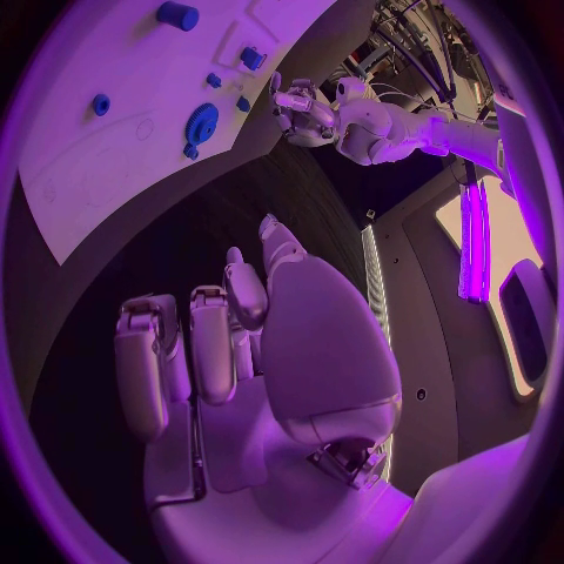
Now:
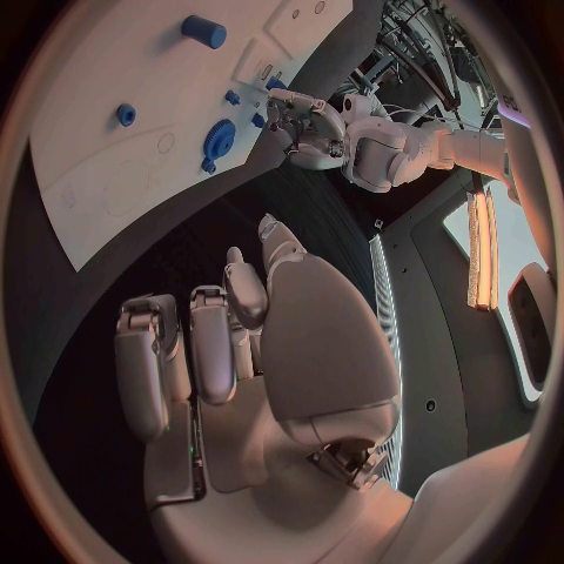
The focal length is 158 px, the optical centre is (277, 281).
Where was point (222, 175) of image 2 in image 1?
[207, 161]
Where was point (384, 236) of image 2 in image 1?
[376, 227]
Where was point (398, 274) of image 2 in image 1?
[390, 264]
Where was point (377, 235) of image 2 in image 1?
[369, 225]
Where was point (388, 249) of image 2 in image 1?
[380, 240]
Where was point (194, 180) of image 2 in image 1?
[176, 166]
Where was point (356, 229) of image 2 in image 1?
[348, 219]
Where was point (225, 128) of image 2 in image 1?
[206, 112]
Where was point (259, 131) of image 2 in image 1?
[244, 115]
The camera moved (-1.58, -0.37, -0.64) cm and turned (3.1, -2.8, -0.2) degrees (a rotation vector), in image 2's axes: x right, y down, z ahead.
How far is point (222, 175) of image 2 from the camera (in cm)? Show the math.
Match in image 1: (207, 161)
Lens distortion: too large to triangulate
Estimated depth ≈ 34.5 cm
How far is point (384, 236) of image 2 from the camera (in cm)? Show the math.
Match in image 1: (376, 227)
Lens distortion: too large to triangulate
Estimated depth ≈ 228.3 cm
